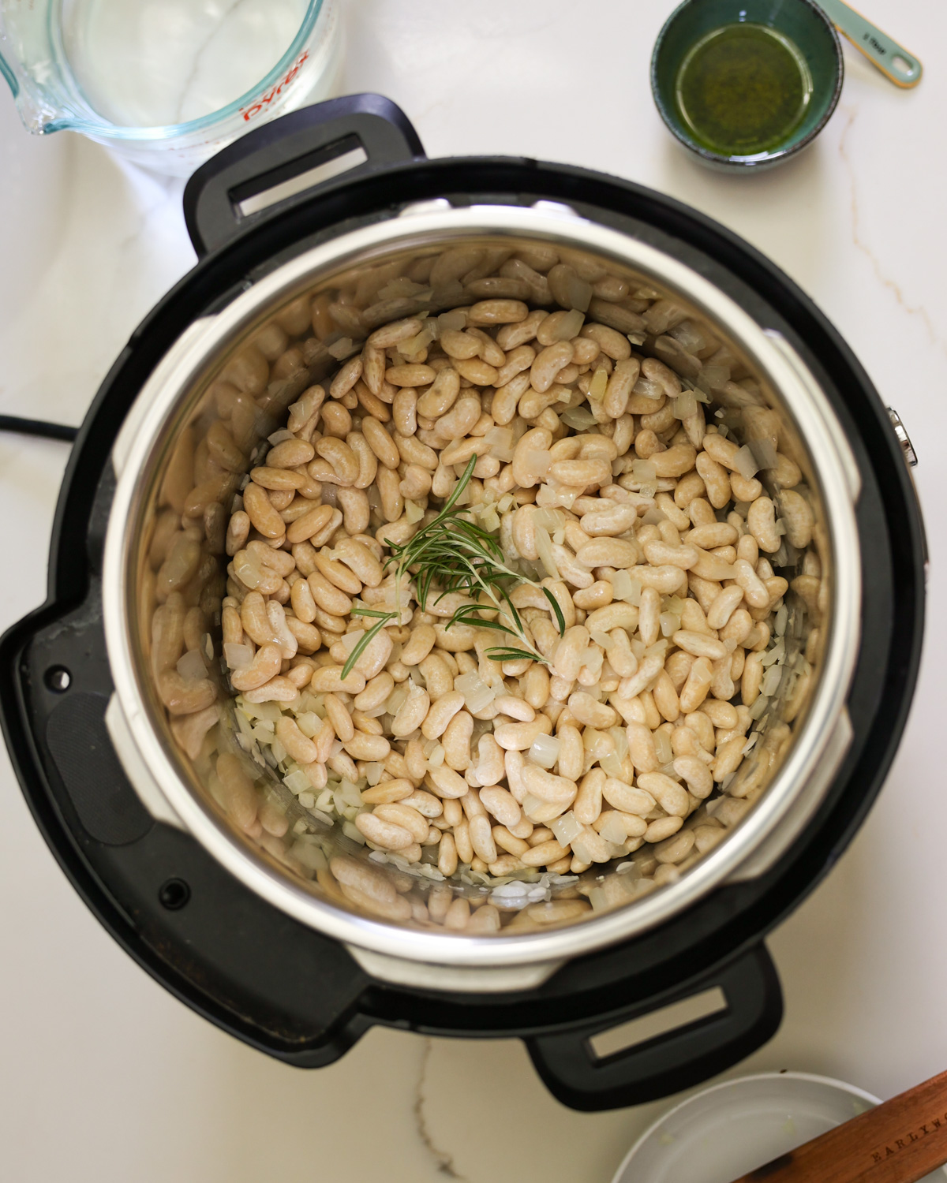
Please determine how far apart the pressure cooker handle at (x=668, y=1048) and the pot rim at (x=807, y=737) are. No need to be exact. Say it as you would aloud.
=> one hundred six millimetres
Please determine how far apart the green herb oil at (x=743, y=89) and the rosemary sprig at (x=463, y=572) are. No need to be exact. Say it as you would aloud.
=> two hundred thirty-five millimetres
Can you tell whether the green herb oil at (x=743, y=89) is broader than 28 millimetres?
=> yes
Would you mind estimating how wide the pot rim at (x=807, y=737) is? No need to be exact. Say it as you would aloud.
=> two hundred forty-three millimetres
